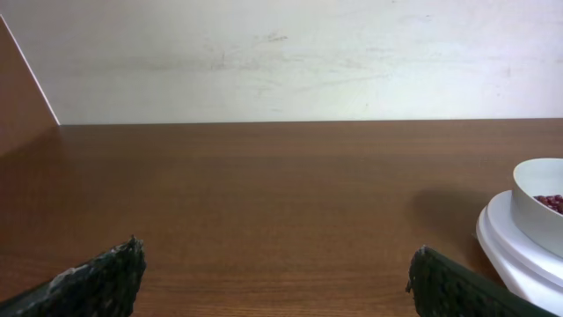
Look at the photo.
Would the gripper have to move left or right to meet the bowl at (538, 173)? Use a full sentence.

To center on the bowl at (538, 173), the arm must translate right.

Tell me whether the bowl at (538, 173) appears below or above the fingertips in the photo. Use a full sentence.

The bowl at (538, 173) appears above the fingertips in the photo.

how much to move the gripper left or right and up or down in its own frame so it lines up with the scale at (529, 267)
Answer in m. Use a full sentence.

In the gripper frame, pointing the fingers straight at the scale at (529, 267) calls for a shift of 0.218 m to the right and 0.123 m down.

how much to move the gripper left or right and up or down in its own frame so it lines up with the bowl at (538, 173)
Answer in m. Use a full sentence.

In gripper coordinates, pointing the fingers straight at the bowl at (538, 173) calls for a shift of 0.271 m to the right and 0.072 m down.

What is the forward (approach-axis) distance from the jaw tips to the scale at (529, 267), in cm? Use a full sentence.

Counting only the direction the gripper points, the scale at (529, 267) is ahead of the jaw tips by 11.1 cm.

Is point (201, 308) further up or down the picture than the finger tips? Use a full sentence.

In the picture, point (201, 308) appears further down.

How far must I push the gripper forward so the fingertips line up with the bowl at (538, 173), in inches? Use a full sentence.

Measured along the approach axis, the fingertips are short of the bowl at (538, 173) by 7.5 in.

